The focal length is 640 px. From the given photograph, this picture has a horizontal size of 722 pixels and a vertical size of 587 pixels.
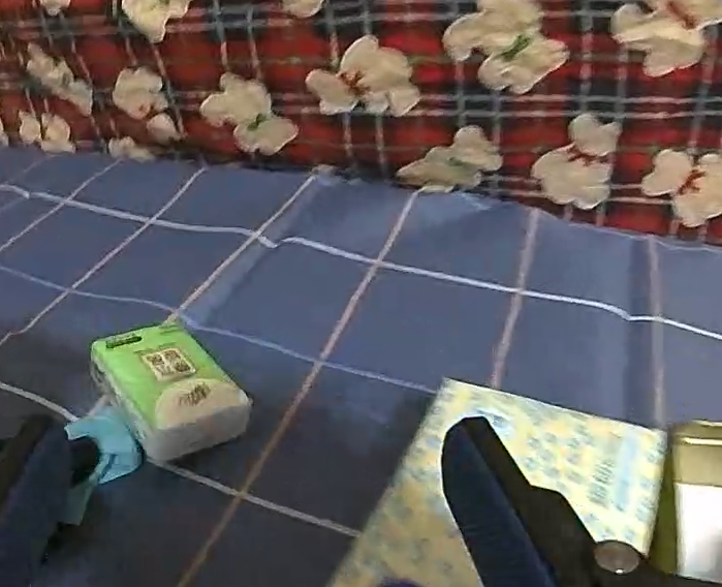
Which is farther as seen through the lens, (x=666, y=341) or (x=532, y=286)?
(x=532, y=286)

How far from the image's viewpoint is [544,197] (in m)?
0.45

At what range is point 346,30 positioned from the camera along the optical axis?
0.40 m

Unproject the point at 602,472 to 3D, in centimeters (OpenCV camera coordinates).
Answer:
(8.5, 6.1, 20.2)

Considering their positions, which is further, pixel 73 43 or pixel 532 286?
pixel 73 43

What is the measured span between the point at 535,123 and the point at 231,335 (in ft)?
0.80

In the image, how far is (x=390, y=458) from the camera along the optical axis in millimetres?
281

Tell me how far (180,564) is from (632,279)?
0.31 metres

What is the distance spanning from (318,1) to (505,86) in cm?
13.5

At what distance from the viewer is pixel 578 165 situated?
0.42 m

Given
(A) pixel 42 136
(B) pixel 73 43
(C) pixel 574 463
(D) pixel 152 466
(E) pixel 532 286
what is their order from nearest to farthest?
(C) pixel 574 463 < (D) pixel 152 466 < (E) pixel 532 286 < (B) pixel 73 43 < (A) pixel 42 136

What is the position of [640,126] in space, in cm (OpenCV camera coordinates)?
(19.2, -10.7, 38.8)

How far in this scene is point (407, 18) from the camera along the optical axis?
380 mm

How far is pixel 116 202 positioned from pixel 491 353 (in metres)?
0.31

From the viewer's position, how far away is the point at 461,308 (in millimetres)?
364

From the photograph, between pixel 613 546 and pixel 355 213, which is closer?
pixel 613 546

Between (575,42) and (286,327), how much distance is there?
250mm

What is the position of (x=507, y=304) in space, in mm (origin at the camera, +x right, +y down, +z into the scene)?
(86, 7, 366)

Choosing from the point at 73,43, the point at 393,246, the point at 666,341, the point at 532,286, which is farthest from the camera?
the point at 73,43

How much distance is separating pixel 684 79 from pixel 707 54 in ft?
0.08

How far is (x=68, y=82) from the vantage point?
1.640 ft

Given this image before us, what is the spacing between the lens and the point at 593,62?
368mm

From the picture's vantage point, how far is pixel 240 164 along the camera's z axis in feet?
1.65
